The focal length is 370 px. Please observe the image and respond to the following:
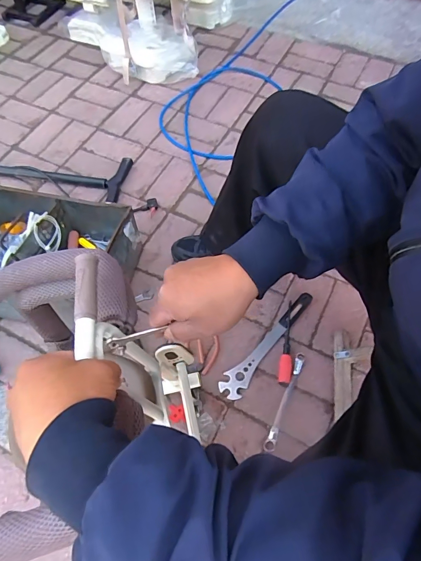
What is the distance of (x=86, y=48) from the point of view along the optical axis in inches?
56.50

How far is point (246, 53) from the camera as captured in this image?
140.8 centimetres

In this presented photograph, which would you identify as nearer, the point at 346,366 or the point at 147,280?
the point at 346,366

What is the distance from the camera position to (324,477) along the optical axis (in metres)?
0.235

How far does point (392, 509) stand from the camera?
0.666ft

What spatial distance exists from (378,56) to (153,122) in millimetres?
880

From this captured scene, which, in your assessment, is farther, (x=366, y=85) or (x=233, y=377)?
(x=366, y=85)

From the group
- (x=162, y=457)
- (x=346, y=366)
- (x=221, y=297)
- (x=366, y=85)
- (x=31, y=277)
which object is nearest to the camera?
(x=162, y=457)

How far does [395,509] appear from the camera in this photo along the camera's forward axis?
20.3cm

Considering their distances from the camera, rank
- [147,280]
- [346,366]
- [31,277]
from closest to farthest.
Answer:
[31,277] < [346,366] < [147,280]

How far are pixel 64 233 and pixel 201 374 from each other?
1.698 feet

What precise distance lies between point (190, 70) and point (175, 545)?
1.423 meters

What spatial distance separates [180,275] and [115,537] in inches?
9.12

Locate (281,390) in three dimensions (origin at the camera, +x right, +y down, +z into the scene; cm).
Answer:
(15.4, 24.1, 80.3)

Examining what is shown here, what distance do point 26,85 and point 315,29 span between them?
1.127 meters

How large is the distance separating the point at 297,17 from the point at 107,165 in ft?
3.453

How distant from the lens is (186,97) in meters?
1.282

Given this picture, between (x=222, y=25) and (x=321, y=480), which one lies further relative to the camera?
(x=222, y=25)

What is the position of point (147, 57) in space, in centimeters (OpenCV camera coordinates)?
(-21.7, -76.6, 126.3)

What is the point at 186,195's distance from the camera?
1080 mm

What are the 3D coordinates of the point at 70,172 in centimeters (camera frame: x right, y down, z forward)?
(-42.3, -32.8, 111.3)

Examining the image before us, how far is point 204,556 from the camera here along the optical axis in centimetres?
19.2

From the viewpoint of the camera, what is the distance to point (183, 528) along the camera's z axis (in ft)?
0.666
